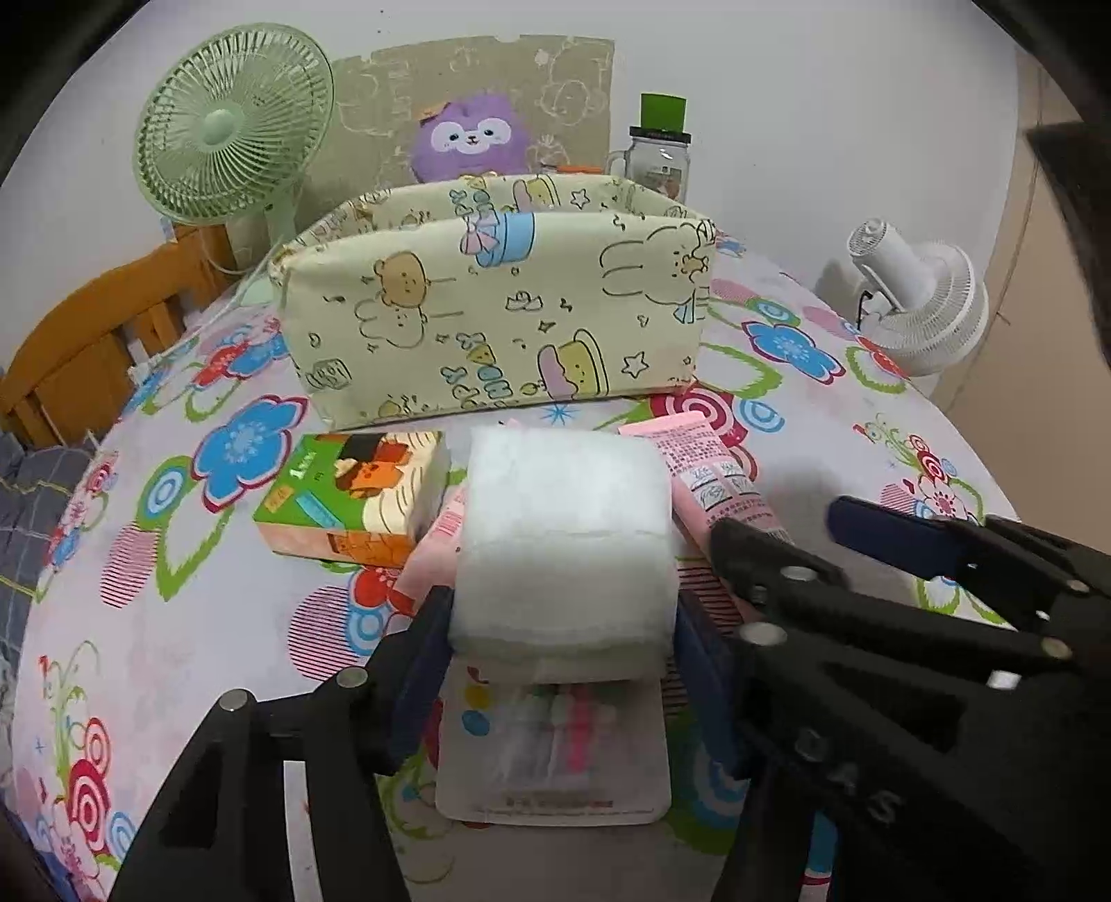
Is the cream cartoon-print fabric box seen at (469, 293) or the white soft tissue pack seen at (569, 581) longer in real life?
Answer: cream cartoon-print fabric box
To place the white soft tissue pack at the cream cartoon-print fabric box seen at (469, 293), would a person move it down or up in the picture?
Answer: up
